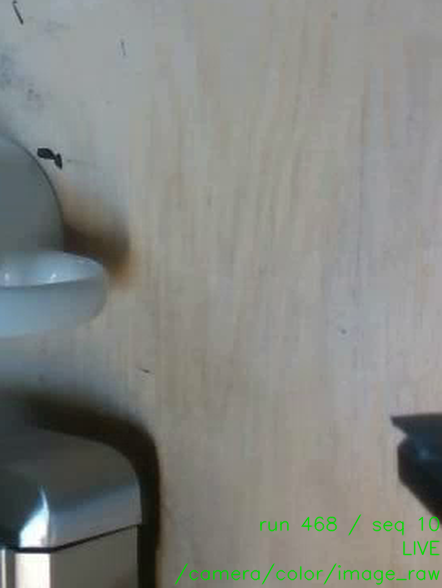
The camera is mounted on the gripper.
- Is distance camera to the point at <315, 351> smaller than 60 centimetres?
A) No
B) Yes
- B
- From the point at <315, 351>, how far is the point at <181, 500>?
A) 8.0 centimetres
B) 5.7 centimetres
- A
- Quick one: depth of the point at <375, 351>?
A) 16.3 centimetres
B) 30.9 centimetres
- B
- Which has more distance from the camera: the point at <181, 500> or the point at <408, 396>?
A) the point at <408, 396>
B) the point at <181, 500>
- B
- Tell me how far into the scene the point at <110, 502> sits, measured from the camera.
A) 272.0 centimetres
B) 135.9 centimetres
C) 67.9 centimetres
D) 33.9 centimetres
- D
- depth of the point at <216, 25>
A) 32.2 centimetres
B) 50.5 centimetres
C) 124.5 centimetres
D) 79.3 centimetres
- A
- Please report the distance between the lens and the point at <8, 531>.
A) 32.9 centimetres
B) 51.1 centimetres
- A
